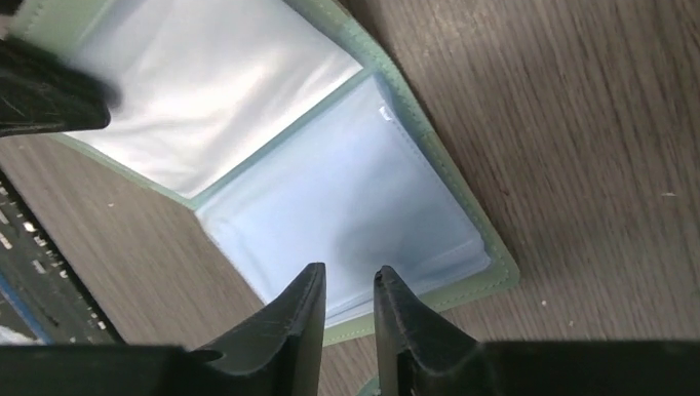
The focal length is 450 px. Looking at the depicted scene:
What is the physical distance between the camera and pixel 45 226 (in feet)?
0.76

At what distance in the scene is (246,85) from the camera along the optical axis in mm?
142

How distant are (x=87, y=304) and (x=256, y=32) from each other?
201mm

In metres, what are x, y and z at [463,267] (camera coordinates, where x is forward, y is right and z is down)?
(0.150, 0.039, 0.024)

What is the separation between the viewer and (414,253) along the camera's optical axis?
152 mm

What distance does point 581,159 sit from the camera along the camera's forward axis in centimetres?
12.6

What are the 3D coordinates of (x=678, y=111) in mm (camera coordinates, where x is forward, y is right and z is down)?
(113, 85, -22)

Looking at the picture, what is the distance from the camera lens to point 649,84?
113mm

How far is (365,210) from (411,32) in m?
0.06

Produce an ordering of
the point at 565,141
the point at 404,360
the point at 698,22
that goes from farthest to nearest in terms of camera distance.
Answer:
1. the point at 565,141
2. the point at 698,22
3. the point at 404,360

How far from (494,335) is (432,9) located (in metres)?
0.11

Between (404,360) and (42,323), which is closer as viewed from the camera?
(404,360)

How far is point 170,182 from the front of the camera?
177 mm

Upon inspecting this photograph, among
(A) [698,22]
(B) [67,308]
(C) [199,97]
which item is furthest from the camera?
(B) [67,308]

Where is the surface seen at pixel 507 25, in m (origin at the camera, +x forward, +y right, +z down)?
(0.120, 0.042, -0.046)

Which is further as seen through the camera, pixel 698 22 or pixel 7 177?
pixel 7 177

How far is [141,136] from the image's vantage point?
0.16 m

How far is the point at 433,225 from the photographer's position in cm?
14.6

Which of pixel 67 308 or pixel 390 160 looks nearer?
pixel 390 160

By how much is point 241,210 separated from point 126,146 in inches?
1.88

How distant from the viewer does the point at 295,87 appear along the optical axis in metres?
0.14

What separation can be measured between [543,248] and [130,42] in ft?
0.47

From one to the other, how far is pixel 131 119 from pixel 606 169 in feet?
0.50
